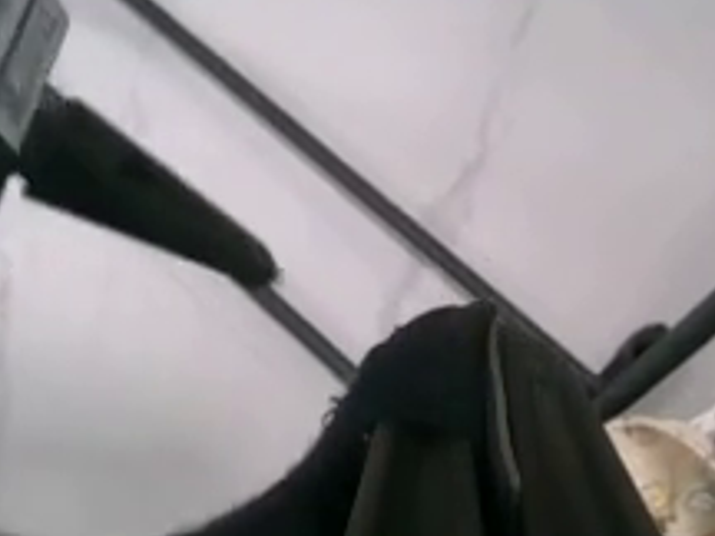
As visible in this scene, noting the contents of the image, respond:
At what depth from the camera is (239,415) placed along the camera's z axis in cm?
95.4

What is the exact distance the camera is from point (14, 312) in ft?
3.125

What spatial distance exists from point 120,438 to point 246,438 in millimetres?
109

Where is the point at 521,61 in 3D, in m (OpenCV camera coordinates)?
(0.181, -0.225, 1.210)

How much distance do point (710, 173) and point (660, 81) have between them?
0.408 ft

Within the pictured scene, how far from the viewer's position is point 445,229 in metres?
1.091

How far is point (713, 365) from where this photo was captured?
1.086 meters

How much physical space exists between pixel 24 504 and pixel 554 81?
0.717 metres

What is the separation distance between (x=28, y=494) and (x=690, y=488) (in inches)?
23.78

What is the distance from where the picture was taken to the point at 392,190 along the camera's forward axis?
3.601 ft

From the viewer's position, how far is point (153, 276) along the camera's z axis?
998 millimetres

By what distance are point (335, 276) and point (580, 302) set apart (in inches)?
9.98

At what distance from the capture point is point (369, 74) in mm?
1156

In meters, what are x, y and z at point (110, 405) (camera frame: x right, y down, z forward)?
(-0.216, 0.121, 0.932)

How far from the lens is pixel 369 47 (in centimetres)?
117.1

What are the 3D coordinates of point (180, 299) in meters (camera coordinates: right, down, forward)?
(-0.163, 0.031, 0.991)

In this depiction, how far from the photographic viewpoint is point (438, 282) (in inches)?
41.69
